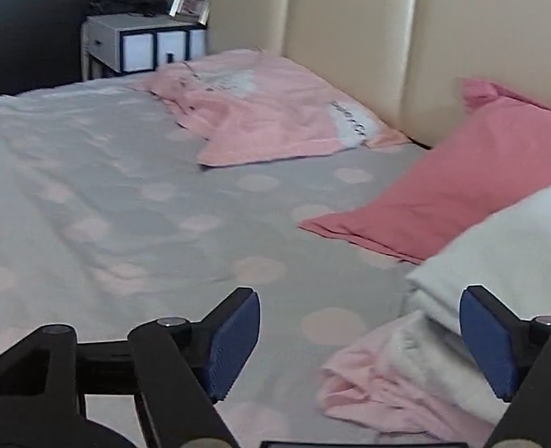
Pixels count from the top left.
Could you figure out which of the surface at (412, 172) and the surface at (59, 348) is farther away? the surface at (412, 172)
Give me the depth of the spotted bed sheet seen at (6, 209). (in cm) 82.3 cm
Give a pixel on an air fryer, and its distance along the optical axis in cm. This photo doesn't show any air fryer.
Find a white nightstand. Give the pixel, then the depth in cm. (133, 46), 171.4 cm
Does the camera see the surface at (266, 8) at a greater distance than the loose pink garment seen at (268, 117)? (yes/no) yes
Which object lies further away from the lens, the surface at (525, 333) or the surface at (12, 63)? the surface at (12, 63)
